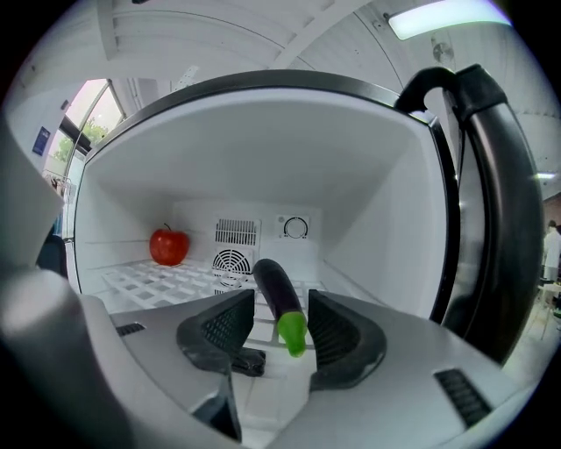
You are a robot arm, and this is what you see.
Which sits in front relative to the camera, the spot at (285,174) or the spot at (287,205)?
The spot at (285,174)
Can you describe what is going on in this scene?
A gripper with black fingers is at the opening of a white-lined fridge, with a purple and green eggplant at its fingertips. A red apple sits further inside on the left, near a vent on the back wall. Around the fridge is a bright space with a white ceiling, a light overhead and a window to the left.
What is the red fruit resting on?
The red fruit is resting on a white rack inside the fridge.
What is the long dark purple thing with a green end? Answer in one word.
Eggplant
Which is further off, the red apple at (169,245) or the open fridge at (386,219)?
The red apple
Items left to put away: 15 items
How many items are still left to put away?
There are 15 items left to put away.
Which is farther out, the spot at (170,231) or the spot at (228,178)?
The spot at (170,231)
